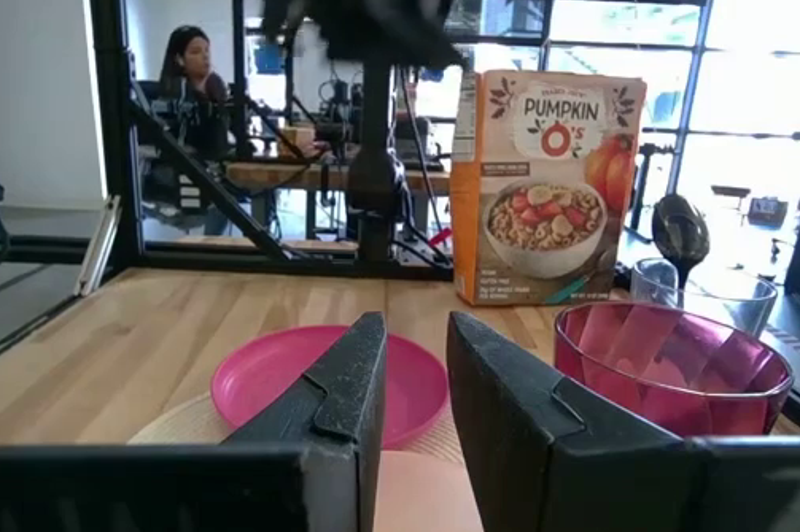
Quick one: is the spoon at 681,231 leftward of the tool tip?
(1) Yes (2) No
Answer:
(2) No
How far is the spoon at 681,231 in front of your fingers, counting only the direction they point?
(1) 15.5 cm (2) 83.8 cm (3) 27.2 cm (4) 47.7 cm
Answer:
(3) 27.2 cm
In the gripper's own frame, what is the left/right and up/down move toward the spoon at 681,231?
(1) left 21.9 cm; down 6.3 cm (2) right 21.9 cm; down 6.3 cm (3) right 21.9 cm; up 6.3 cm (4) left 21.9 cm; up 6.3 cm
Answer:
(2) right 21.9 cm; down 6.3 cm
